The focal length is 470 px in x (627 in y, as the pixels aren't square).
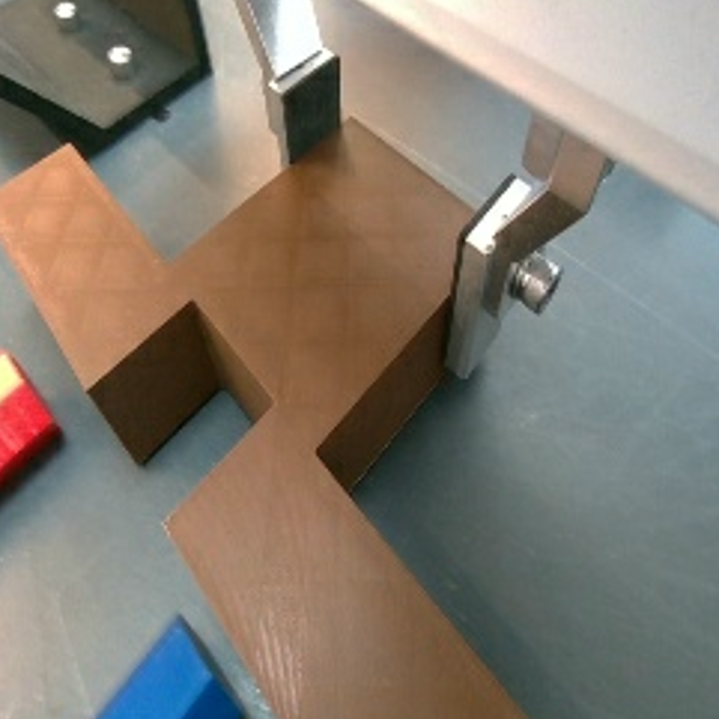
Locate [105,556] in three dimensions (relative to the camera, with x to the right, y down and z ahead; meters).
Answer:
(-0.068, 0.039, 0.122)

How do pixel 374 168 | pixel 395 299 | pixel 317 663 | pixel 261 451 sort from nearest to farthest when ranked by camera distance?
1. pixel 317 663
2. pixel 261 451
3. pixel 395 299
4. pixel 374 168

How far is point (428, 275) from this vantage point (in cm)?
13.1

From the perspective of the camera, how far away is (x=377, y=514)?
0.413 ft

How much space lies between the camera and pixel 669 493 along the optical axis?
0.126 m

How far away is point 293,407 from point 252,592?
34 mm

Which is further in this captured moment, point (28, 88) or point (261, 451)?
point (28, 88)

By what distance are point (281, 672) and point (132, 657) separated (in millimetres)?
50

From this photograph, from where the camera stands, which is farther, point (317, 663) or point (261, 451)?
point (261, 451)

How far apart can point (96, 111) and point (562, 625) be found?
0.227 m

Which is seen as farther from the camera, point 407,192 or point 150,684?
point 407,192

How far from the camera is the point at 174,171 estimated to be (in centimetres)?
19.2

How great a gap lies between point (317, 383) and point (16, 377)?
84 mm

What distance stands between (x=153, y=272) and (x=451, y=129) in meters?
0.131

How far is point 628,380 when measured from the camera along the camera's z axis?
14.3 cm

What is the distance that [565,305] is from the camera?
0.512ft

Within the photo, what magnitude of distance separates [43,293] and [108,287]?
0.060 feet

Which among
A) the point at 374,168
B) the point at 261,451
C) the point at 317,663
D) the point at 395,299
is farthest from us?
the point at 374,168

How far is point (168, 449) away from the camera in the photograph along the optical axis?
0.447 ft

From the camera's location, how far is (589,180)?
9.1 centimetres

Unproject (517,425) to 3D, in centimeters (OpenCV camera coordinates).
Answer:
(4.6, 1.5, 13.7)

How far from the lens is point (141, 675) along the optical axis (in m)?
0.091

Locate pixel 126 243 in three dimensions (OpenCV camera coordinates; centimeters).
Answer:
(-7.0, -2.6, 13.9)
